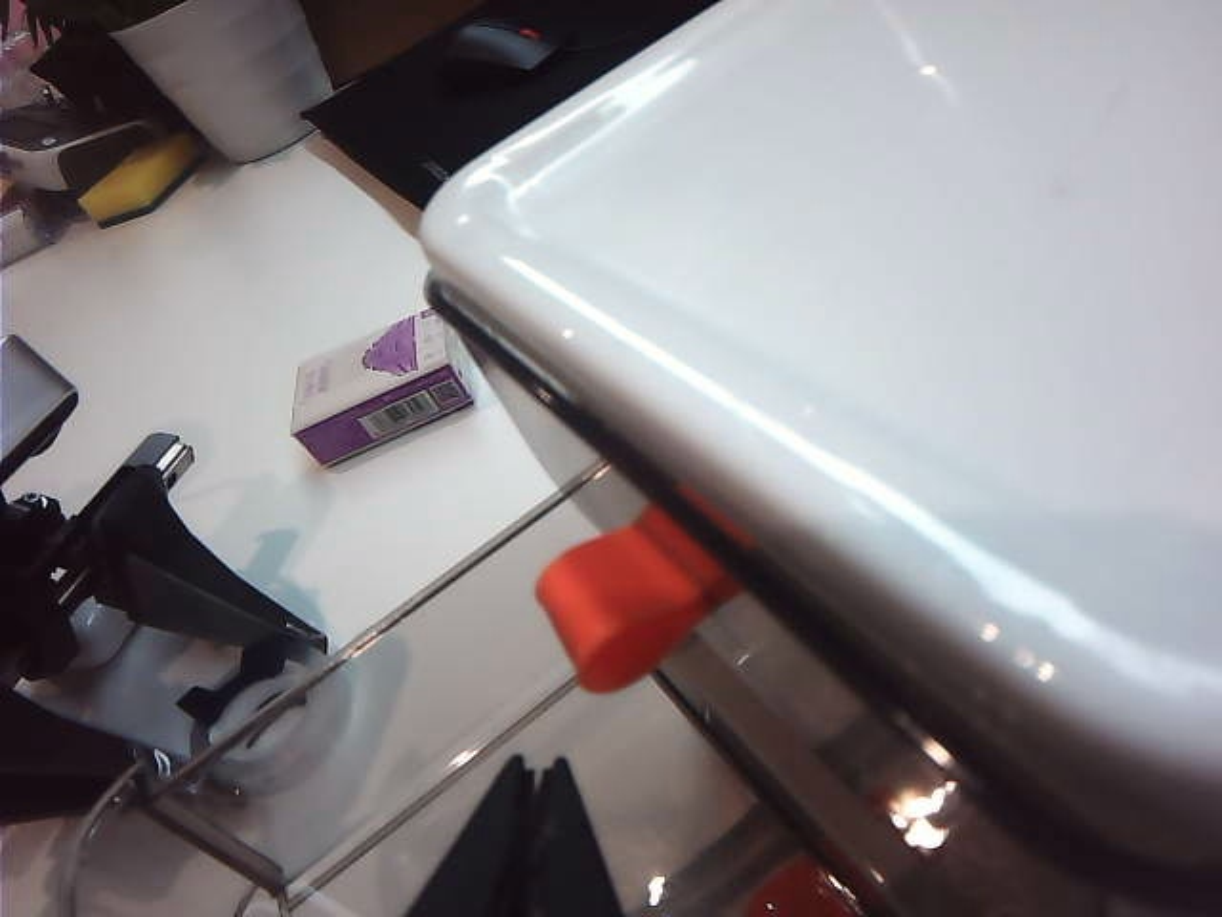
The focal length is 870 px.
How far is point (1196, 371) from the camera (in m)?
0.06
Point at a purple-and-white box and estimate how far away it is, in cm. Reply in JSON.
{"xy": [384, 392], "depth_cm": 36.7}
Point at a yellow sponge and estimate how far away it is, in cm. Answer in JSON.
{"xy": [125, 176], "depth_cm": 82.3}
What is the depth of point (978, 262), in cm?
8.0
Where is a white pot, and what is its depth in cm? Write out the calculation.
Location: (231, 65)
Endpoints: (175, 102), (313, 42)
Size in the image = √((313 - 175)² + (102 - 42)²) = 150 px
Real size ≈ 13.2 cm
Depth = focal length · real size / size in the image = 870 · 13.2 / 150 = 76.6 cm
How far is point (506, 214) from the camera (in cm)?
12.1
